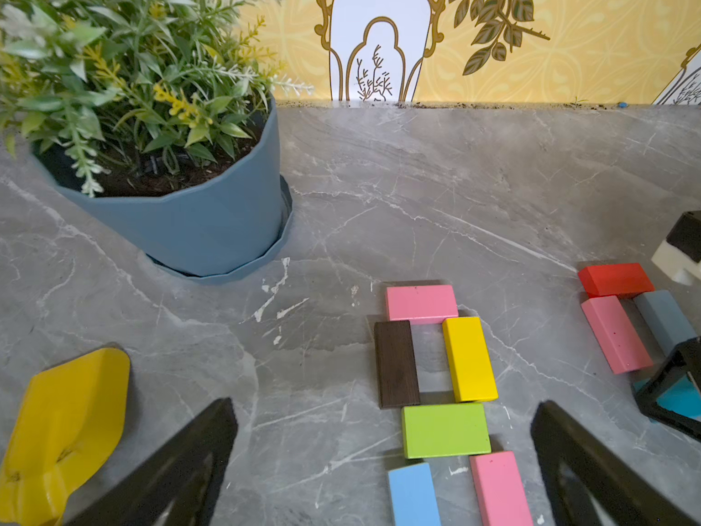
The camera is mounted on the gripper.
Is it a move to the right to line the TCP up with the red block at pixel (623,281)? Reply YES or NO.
YES.
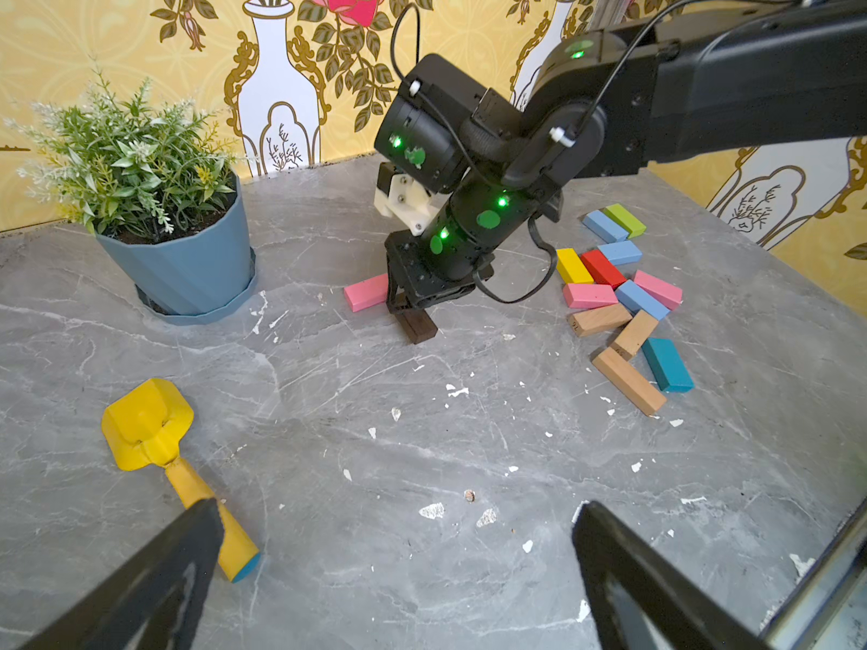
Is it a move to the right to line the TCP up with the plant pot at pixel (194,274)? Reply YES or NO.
NO.
